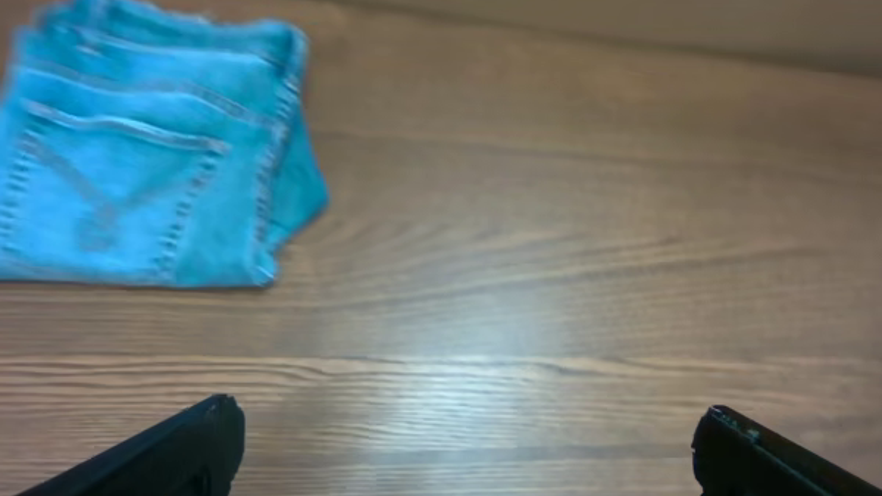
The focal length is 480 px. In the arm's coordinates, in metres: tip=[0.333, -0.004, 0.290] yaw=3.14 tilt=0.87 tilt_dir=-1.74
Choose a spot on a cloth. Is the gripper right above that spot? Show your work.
Cloth: at (162, 180)
Spot straight below the gripper: (394, 443)
Gap right in the image ≈ -0.190 m
Gap up in the image ≈ 0.183 m
Image right, in the arm's axes = (cos(yaw), sin(yaw)) = (cos(3.14), sin(3.14)) = (-1.000, 0.002)
Image up, in the arm's axes = (-sin(yaw), cos(yaw)) = (-0.002, -1.000)
Move = gap right × image right + gap up × image up = -0.190 × (-1.000, 0.002) + 0.183 × (-0.002, -1.000) = (0.190, -0.183) m
Target = tip + move = (0.333, -0.004) + (0.190, -0.183) = (0.523, -0.187) m
Distance to move = √(0.190² + (-0.183)²) = 0.264 m
Lined up (within 0.02 m)? 0.264 ≥ 0.02, so no
